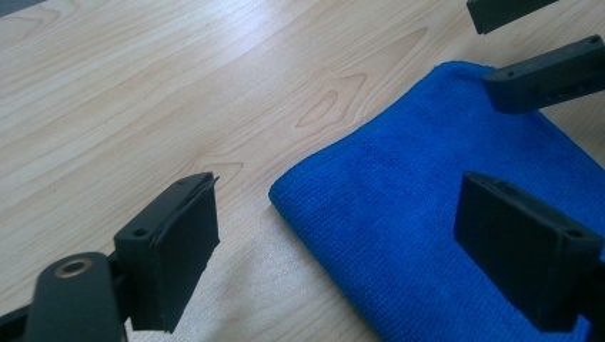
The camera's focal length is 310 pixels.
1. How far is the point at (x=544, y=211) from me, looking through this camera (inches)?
2.7 inches.
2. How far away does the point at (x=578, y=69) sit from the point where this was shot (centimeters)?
12.0 centimeters.
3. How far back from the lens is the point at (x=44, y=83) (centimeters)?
17.7 centimeters.
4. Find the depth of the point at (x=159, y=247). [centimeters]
6.5 centimeters.
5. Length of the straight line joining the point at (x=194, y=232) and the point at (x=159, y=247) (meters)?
0.017 meters.
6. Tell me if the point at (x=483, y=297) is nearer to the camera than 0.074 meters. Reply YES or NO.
NO.
